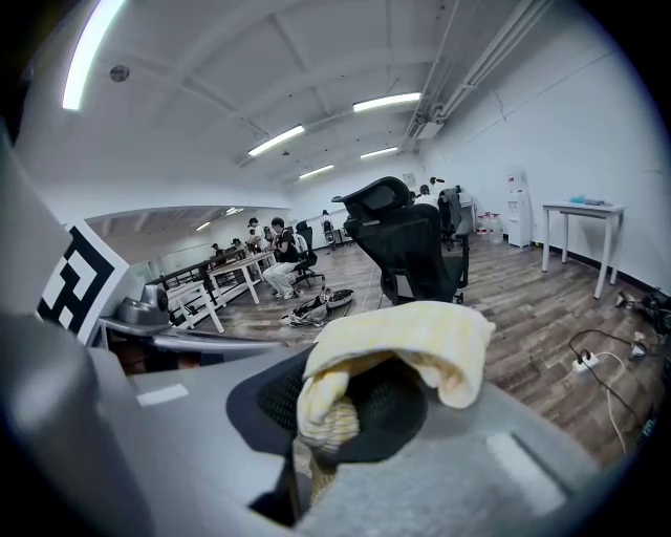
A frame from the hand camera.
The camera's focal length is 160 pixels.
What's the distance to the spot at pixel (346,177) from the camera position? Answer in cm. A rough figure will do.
I'd say 518 centimeters.

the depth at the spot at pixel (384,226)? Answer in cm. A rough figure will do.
The depth is 66 centimeters.

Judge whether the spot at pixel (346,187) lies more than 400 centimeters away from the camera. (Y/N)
Y

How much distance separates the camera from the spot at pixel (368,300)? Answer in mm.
Estimated at 1751 millimeters.

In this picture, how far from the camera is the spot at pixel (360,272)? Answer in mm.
Depth: 2741 millimeters.

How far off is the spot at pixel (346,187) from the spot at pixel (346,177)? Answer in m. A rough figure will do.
It comes to 0.34 meters.

